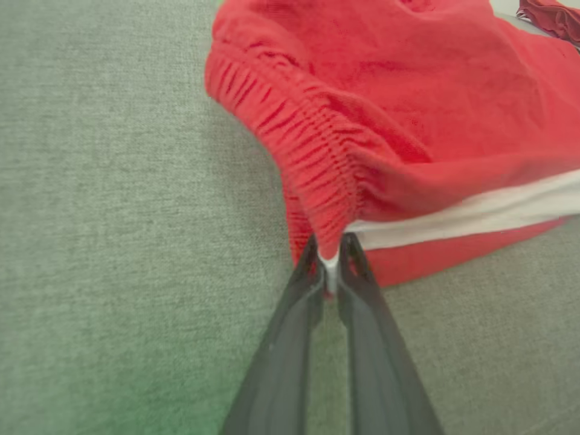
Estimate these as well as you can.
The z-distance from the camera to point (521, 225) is 13.8 centimetres.
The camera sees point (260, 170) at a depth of 12.9 centimetres.
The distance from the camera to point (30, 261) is 10.0 centimetres.
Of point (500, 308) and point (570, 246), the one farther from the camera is point (570, 246).
